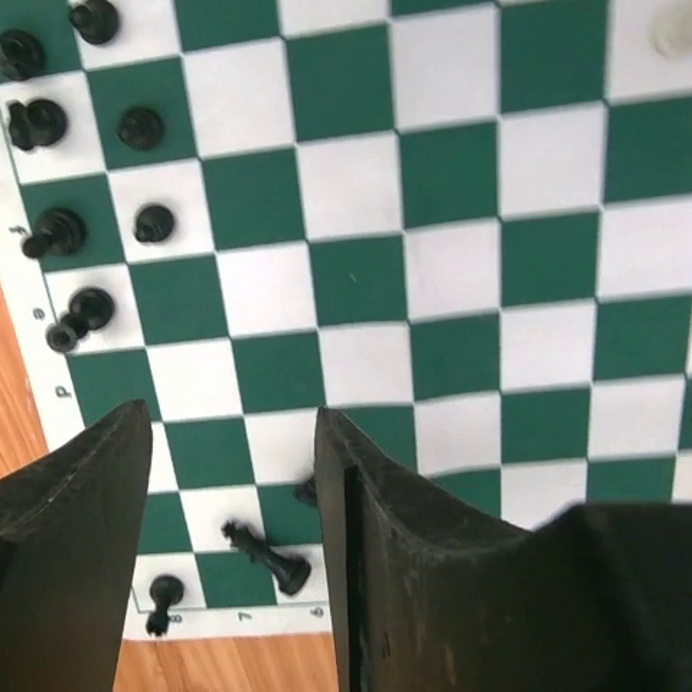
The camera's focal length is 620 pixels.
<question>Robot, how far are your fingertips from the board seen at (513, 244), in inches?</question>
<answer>5.9</answer>
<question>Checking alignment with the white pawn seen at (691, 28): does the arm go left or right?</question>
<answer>right</answer>
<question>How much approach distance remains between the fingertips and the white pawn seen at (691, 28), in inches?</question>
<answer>5.2</answer>
